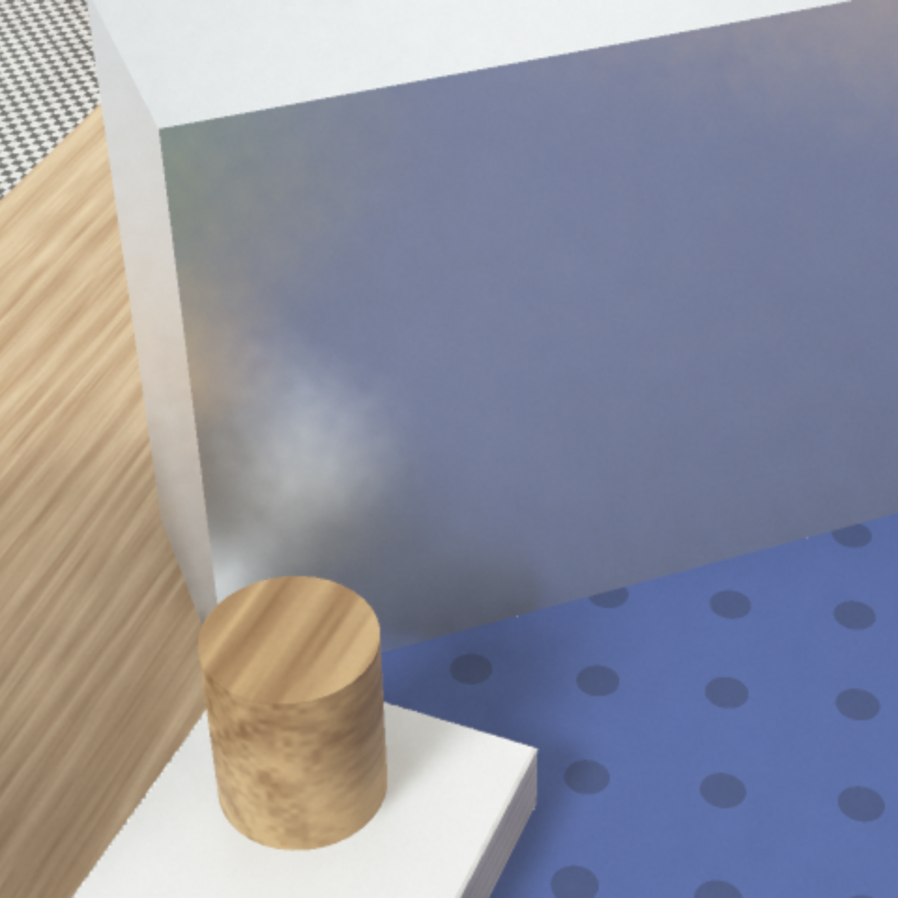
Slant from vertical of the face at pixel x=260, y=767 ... 0°
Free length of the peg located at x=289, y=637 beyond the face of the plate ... 28 mm
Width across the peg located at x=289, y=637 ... 23 mm
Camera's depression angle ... 39°
